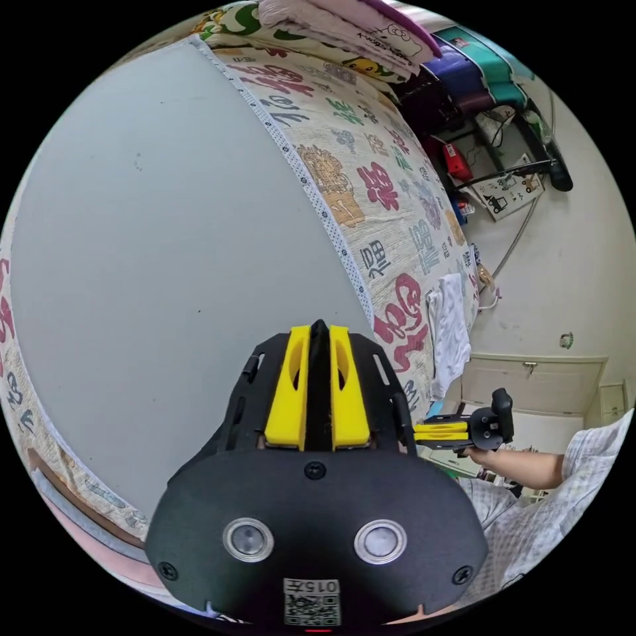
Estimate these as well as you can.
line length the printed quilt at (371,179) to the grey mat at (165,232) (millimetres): 546
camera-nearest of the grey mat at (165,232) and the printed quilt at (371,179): grey mat
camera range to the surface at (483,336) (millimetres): 2505
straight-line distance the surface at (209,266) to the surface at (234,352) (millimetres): 129
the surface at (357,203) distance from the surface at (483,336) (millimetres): 3530
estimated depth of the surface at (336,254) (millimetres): 356
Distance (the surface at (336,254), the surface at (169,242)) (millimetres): 293
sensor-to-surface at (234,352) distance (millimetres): 252
